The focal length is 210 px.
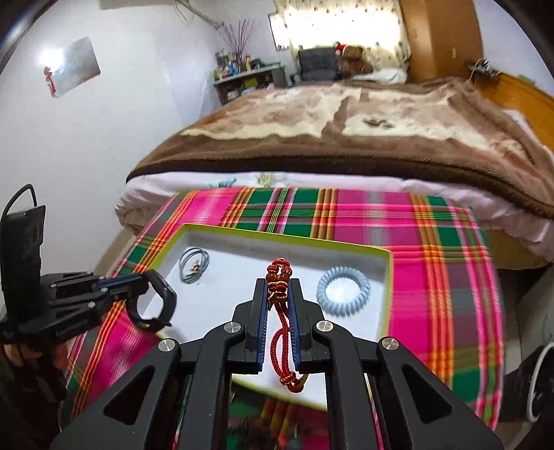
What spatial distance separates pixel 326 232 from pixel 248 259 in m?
0.104

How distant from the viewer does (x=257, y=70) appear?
182.0cm

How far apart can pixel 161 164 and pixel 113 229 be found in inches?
37.71

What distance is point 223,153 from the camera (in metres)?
0.545

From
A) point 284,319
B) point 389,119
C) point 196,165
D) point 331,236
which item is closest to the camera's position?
point 284,319

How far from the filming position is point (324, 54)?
162.1 centimetres

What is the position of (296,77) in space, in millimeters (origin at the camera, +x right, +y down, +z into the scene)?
(238, -1719, 1904)

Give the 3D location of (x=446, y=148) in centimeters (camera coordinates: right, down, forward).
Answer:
(49.1, -24.1, 42.6)

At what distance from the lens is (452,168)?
0.312m

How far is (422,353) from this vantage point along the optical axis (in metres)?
0.137

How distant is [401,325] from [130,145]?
5.749 ft

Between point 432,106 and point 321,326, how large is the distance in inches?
52.34

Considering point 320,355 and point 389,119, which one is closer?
point 320,355

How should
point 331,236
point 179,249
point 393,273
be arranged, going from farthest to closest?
1. point 179,249
2. point 331,236
3. point 393,273

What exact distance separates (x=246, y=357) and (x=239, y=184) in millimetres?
463

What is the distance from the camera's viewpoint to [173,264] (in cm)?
28.4

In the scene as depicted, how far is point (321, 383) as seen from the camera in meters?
0.147

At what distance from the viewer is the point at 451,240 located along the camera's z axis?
0.201 m

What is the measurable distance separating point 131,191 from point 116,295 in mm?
633

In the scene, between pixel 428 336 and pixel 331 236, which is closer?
pixel 428 336

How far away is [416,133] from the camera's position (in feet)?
1.788

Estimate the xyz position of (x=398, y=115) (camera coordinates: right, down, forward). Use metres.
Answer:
(0.532, -0.510, 0.710)

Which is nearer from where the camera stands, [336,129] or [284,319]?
[284,319]
